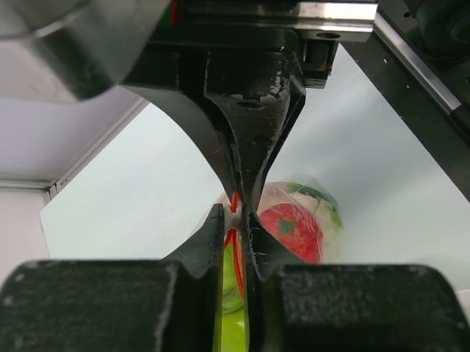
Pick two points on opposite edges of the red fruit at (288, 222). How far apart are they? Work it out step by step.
True size ≈ 5.5 cm
Edge pixels: (270, 207), (321, 248)
Apparent size = √((321 − 270)² + (248 − 207)²) = 65 px
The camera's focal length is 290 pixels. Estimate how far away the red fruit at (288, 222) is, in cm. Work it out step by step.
Distance = focal length × true size / apparent size = 290 × 5.5 / 65 = 24.5 cm
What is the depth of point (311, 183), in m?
0.365
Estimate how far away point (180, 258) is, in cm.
8.0
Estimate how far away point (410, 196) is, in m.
0.311
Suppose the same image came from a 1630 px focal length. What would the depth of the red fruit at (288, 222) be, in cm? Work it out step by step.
Distance = focal length × true size / apparent size = 1630 × 5.5 / 65 = 137.9 cm
